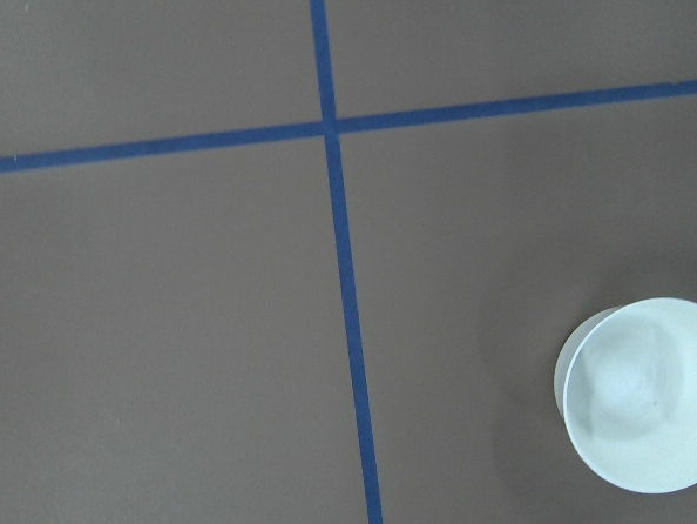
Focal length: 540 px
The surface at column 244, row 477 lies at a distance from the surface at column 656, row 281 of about 31.7 cm.
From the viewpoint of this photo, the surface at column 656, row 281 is 37.6 cm away.
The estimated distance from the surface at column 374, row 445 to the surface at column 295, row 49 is 27.6 cm.
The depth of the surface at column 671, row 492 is 37.9 cm.
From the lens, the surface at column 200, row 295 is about 37.3 cm away.
